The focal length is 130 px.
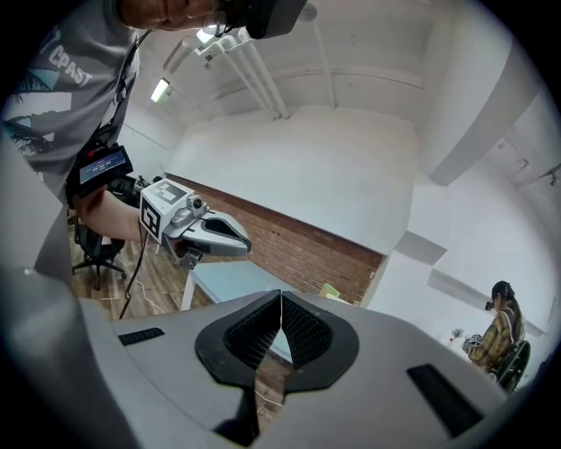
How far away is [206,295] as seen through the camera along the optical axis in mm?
1580

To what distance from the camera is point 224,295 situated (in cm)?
73.9

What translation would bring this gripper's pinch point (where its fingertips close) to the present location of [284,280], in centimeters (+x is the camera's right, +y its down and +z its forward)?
(4.8, 53.8, 127.8)

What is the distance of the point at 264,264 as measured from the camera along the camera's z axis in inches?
59.58

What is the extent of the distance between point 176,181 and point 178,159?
0.68 meters

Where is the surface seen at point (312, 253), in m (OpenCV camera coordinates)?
(0.326, 0.279, 1.328)

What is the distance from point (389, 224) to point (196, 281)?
1.59 metres

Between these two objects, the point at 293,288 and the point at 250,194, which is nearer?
the point at 293,288

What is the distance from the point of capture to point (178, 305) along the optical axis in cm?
116.1

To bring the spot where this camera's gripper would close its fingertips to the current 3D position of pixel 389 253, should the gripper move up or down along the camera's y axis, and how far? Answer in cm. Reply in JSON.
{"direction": "down", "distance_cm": 17.4}

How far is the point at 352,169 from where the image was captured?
1.18 metres

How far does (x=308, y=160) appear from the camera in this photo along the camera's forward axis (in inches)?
54.70

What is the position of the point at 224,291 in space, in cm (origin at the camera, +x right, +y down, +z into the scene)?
(-36.1, 42.7, 77.5)

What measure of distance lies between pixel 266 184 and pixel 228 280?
1.12 m

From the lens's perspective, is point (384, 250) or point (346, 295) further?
point (346, 295)

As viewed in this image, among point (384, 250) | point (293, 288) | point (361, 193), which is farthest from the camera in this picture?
point (293, 288)

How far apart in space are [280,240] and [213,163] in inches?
74.07

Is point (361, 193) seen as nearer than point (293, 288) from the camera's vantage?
Yes

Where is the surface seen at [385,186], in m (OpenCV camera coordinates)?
(0.975, -0.368, 1.029)

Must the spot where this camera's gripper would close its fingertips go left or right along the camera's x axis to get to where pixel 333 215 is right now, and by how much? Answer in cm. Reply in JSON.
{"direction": "right", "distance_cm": 49.6}

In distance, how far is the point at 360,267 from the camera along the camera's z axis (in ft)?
3.67

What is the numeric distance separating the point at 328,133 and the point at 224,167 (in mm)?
1593

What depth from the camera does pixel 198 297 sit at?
148.4 cm

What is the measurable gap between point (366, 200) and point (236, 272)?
134.9 centimetres

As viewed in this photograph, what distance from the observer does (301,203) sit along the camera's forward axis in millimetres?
1324

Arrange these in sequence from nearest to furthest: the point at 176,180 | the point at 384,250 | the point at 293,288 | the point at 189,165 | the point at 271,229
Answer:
the point at 384,250, the point at 293,288, the point at 271,229, the point at 189,165, the point at 176,180

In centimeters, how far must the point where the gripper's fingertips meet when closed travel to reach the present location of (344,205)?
122.9
